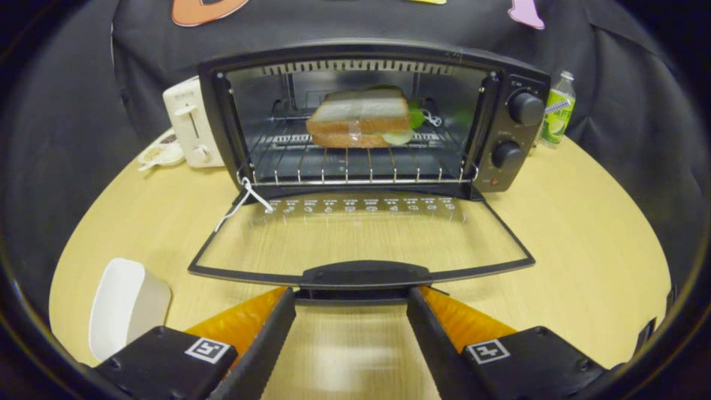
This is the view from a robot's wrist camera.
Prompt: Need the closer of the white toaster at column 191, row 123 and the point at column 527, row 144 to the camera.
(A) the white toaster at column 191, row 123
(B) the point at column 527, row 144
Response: B

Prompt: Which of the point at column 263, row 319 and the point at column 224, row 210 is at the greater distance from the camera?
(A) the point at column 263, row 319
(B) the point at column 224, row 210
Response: B

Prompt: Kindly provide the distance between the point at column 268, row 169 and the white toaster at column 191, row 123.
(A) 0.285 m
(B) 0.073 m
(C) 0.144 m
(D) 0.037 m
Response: C

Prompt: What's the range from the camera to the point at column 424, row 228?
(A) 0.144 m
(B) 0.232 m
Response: B

